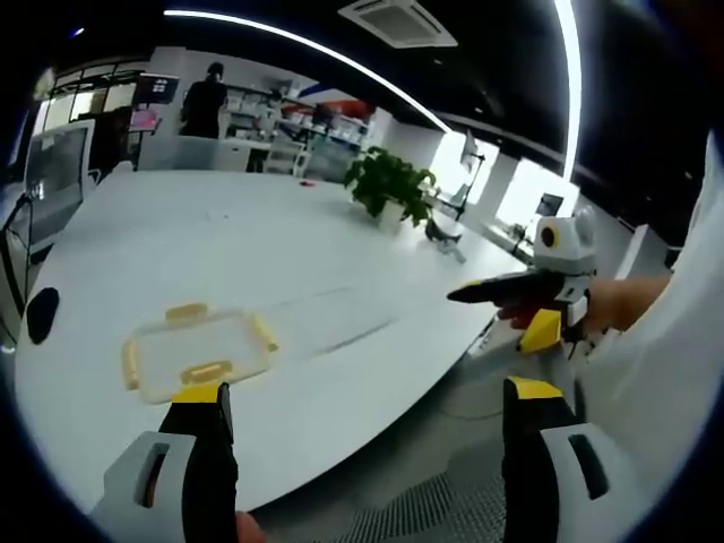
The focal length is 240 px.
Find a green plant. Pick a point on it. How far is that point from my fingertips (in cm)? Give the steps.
Where the fingertips would meet: at (363, 365), depth ≈ 12.4 cm
Green plant: at (386, 178), depth ≈ 78.7 cm
Ahead = object depth - fingertip depth = 78.7 - 12.4 = 66.3 cm
Right of the fingertips ≈ 6.5 cm
Down from the fingertips ≈ -37.8 cm
Total distance = sqrt(ahead^2 + right^2 + down^2) = sqrt(66.3^2 + 6.5^2 + (-37.8)^2) = 76.6 cm
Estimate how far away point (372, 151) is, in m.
0.898
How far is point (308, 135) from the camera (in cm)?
406.7
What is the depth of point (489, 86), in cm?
281.9
